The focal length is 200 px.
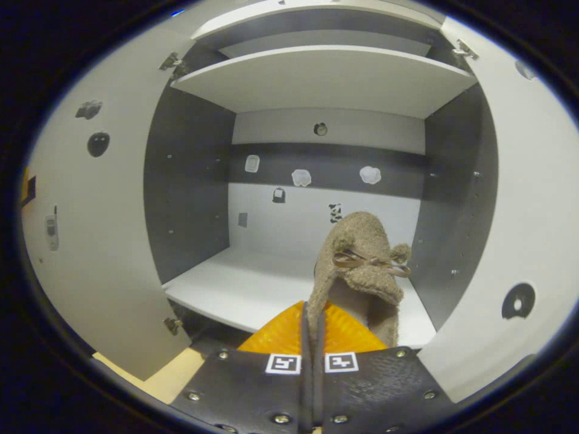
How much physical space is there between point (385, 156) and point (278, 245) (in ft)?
1.199

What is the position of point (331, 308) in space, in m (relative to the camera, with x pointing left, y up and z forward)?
(-0.029, -0.075, 0.123)

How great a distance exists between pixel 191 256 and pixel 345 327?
0.403 metres

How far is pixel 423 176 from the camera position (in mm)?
360

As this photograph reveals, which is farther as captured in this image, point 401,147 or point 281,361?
point 401,147

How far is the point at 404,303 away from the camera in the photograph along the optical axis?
0.292m

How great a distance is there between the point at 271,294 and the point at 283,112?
0.476 metres

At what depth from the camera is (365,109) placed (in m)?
0.365

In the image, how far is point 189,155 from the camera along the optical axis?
1.151 ft

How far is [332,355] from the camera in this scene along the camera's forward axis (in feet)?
0.207

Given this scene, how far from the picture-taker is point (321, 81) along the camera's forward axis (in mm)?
258

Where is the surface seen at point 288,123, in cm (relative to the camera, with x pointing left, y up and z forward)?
(0.8, 26.2, 43.3)

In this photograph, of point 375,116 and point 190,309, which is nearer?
point 190,309

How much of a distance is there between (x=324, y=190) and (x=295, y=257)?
0.209 m

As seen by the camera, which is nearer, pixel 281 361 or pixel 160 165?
pixel 281 361

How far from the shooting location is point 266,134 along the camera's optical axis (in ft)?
1.493

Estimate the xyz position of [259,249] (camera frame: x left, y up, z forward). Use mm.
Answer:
(86, -101, 529)

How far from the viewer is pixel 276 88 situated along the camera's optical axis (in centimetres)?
30.3

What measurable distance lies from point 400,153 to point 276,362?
0.466 meters

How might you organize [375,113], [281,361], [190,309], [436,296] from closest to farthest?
[281,361]
[436,296]
[190,309]
[375,113]

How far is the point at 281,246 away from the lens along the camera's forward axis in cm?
50.6

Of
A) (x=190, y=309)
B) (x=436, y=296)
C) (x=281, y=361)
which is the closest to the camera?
(x=281, y=361)

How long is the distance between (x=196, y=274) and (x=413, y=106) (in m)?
0.619
